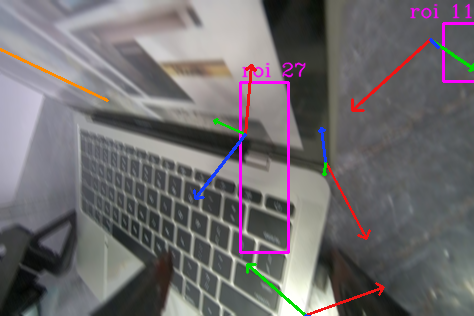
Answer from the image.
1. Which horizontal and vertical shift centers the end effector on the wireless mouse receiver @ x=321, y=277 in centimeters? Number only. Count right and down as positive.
[3.9, 1.1]
